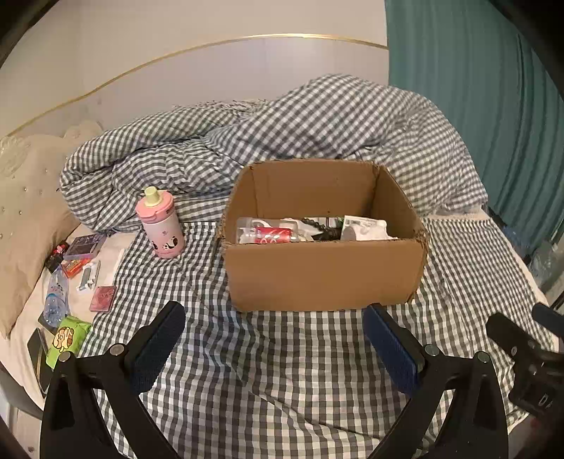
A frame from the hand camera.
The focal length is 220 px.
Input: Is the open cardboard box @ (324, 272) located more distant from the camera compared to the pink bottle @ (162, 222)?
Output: No
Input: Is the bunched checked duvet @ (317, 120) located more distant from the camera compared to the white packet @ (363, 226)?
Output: Yes
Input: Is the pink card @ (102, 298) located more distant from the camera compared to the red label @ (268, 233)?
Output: Yes
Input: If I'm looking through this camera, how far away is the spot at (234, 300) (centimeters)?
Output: Looks like 31.5 cm.
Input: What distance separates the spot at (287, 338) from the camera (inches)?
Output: About 12.0 in from the camera.
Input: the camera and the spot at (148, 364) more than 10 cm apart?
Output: No
